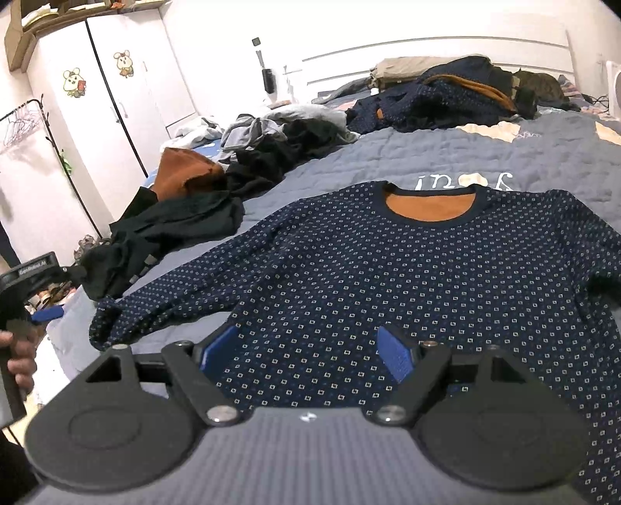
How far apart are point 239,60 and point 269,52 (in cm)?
27.9

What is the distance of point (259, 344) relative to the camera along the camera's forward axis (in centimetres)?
28.7

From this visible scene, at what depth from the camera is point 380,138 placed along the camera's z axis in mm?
744

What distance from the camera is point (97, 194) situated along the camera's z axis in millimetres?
1548

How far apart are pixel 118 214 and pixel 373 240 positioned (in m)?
1.953

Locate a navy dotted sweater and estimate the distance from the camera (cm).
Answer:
[388, 272], 32.5 cm

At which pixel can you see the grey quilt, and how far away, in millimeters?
[427, 155], 574 millimeters

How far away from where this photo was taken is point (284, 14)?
1407 millimetres

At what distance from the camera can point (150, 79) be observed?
172.1cm

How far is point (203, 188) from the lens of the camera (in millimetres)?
567

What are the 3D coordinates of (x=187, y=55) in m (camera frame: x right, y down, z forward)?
(-1.013, -1.736, 1.838)

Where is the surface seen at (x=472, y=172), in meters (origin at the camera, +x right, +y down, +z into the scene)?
(0.319, -0.169, 0.475)

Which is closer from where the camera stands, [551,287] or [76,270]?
[551,287]

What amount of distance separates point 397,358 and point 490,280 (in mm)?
244

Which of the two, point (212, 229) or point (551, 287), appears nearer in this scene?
point (551, 287)

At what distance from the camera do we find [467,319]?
0.803ft

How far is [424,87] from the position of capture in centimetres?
69.7

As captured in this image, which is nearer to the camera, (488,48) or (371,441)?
(371,441)

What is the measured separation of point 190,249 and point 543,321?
0.562m

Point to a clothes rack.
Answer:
(51, 136)
